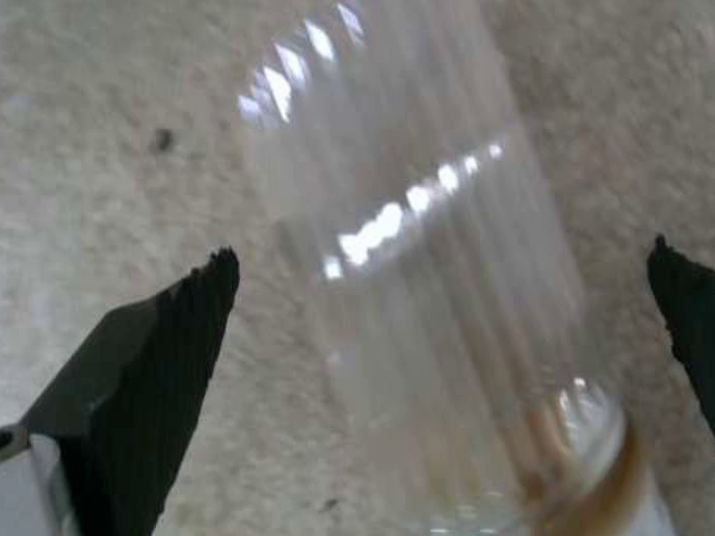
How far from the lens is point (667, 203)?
11.1cm

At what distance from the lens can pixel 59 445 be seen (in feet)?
0.245

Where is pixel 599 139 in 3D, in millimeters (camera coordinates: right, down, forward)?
(58, -23, 115)

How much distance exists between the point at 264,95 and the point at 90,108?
0.061 meters

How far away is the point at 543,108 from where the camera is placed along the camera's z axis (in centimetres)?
11.9

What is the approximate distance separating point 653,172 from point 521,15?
0.042 metres

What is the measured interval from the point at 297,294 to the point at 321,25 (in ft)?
0.184

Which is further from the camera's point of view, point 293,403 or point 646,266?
point 293,403

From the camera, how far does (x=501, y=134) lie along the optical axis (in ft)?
0.398

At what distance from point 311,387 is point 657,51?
0.367 feet

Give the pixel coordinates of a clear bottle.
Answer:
(427, 313)

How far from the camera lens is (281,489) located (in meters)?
0.162

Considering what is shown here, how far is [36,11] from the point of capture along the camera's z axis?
0.163 metres

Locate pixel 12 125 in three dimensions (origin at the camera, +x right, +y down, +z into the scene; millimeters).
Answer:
(-112, -35, 176)

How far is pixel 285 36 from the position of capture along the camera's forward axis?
0.137m

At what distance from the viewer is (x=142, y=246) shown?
0.546ft

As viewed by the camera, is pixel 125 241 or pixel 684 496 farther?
pixel 125 241

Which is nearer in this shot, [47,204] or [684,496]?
[684,496]
